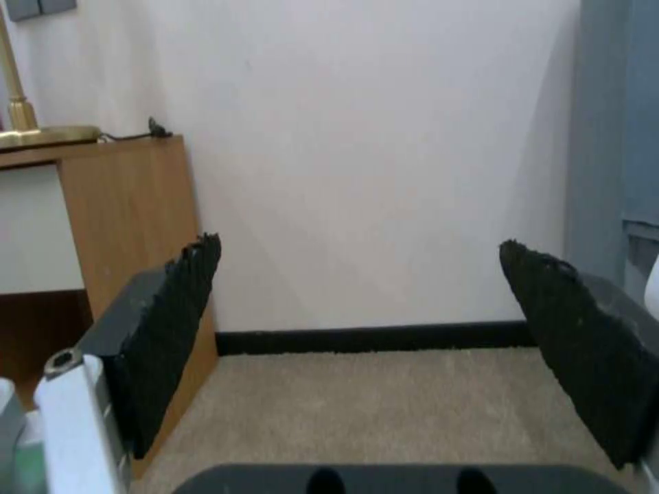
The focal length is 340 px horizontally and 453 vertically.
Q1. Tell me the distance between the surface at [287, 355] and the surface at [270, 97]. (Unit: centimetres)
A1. 47

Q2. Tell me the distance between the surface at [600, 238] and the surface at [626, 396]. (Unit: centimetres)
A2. 63

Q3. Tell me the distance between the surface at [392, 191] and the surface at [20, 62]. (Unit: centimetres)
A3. 94

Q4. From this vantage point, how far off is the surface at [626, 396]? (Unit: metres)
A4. 0.08

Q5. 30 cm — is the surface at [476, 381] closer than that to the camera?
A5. no

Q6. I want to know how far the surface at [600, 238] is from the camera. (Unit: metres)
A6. 0.57

